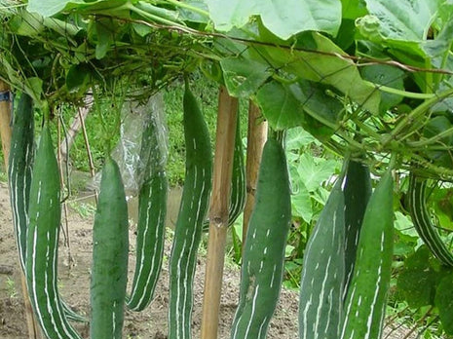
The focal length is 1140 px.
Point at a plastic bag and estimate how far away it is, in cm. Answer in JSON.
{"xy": [140, 143], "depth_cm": 180.6}
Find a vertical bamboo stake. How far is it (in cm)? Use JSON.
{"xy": [208, 325], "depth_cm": 171.3}
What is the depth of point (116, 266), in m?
1.63
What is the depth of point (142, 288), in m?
1.77
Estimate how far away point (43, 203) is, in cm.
163.8
